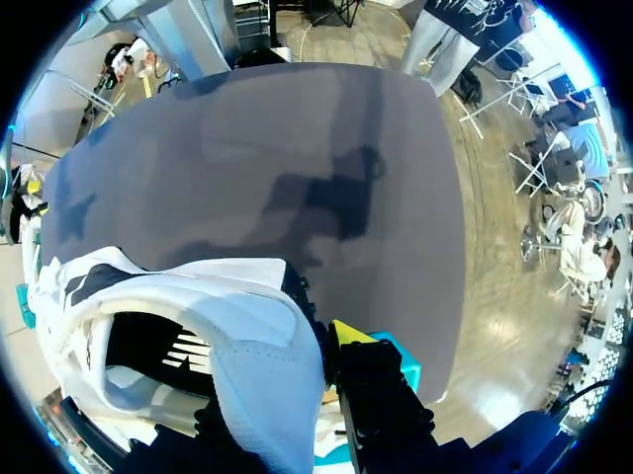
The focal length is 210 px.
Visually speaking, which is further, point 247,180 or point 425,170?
point 425,170

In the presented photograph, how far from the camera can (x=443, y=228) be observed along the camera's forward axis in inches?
16.23

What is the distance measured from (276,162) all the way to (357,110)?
0.712ft

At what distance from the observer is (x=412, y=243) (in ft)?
1.329

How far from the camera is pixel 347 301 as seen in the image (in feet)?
1.297

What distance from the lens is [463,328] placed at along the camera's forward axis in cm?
130.9

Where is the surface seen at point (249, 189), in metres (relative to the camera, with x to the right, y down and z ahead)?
(-0.123, -0.099, 0.373)

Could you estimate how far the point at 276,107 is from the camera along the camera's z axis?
372 millimetres

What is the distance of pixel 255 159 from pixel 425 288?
1.474 ft

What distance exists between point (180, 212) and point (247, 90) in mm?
309

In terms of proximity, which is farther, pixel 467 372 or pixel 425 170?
pixel 467 372

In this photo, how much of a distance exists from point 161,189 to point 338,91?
0.449 m

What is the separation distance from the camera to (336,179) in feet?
1.271

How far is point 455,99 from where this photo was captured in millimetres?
1251

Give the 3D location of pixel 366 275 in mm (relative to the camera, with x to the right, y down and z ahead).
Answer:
(100, 65, 397)

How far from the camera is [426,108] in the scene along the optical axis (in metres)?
0.404
